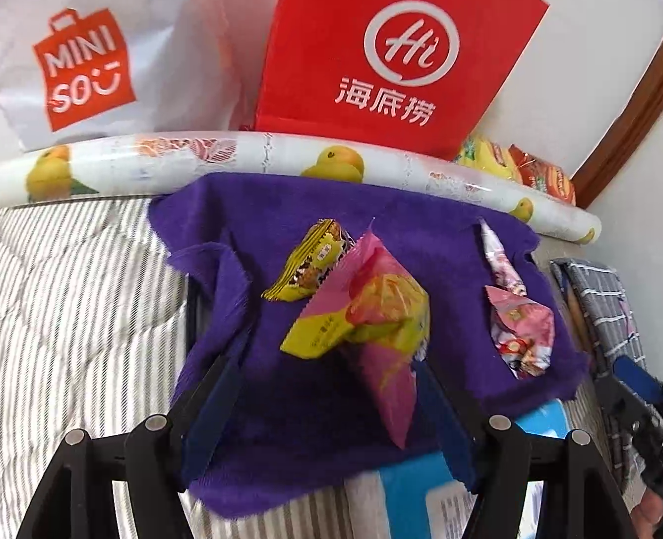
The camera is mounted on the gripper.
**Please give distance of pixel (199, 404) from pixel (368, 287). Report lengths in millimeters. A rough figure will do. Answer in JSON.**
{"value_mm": 102}

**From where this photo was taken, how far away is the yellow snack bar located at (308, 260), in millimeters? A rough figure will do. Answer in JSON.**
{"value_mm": 182}

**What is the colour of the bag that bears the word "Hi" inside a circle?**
The bag is red.

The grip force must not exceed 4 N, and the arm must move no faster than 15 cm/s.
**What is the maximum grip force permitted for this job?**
The maximum permitted grip force is 4 N.

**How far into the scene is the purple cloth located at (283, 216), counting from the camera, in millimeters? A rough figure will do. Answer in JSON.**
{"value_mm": 237}

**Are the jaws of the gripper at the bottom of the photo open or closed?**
Open

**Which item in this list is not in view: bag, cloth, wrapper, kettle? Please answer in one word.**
Kettle

